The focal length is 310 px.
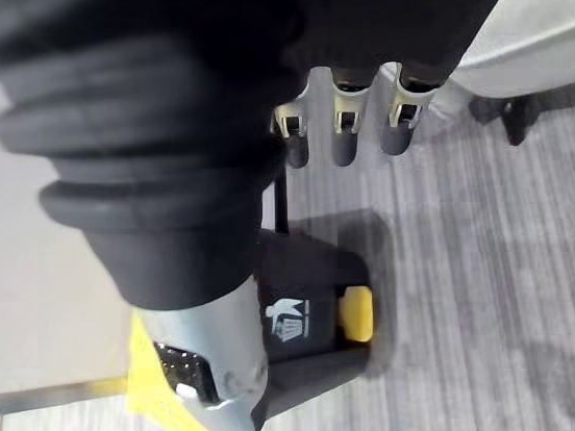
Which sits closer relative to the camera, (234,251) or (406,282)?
(234,251)

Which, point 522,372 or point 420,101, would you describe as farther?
point 522,372

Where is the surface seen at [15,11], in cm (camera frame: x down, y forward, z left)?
(-2.5, 4.0, 3.4)

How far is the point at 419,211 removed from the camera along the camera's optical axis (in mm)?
686

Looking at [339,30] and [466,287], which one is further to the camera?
[466,287]

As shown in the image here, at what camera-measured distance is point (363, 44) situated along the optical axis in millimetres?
77

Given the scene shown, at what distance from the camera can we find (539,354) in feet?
1.585

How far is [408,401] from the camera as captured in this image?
0.607 m

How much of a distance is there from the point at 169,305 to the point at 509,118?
2.370 feet

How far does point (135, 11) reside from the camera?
0.134ft

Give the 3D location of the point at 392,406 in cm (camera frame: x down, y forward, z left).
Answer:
(39.5, 63.0, -21.7)

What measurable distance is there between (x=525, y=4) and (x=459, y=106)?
16.33 inches

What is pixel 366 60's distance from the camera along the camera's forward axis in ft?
0.273

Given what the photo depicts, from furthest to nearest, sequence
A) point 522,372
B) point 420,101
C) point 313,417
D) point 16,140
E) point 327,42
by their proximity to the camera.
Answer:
point 313,417, point 522,372, point 420,101, point 327,42, point 16,140

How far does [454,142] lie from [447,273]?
0.905 feet

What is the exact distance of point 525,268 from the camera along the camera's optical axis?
52.5 cm

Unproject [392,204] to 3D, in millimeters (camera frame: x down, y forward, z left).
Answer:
(-27, 741, -248)

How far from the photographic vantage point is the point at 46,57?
0.044 meters

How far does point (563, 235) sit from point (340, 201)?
0.483 meters

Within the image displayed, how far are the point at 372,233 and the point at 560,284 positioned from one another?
0.367 metres

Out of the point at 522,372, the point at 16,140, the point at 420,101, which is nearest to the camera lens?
the point at 16,140

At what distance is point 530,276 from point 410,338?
247 mm

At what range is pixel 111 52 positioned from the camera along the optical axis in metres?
0.043
